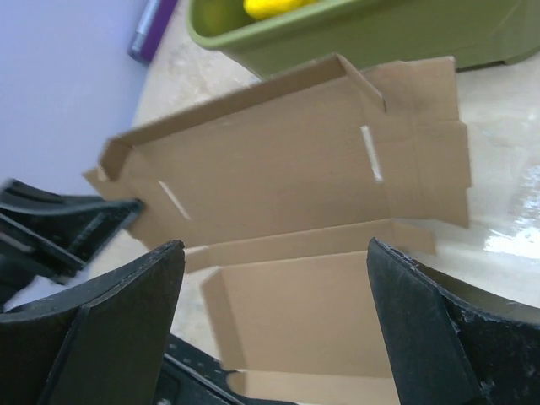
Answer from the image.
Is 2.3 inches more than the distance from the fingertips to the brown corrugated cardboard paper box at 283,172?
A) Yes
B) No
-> B
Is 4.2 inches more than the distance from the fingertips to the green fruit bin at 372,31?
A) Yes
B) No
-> B
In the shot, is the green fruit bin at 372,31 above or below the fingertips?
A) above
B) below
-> A
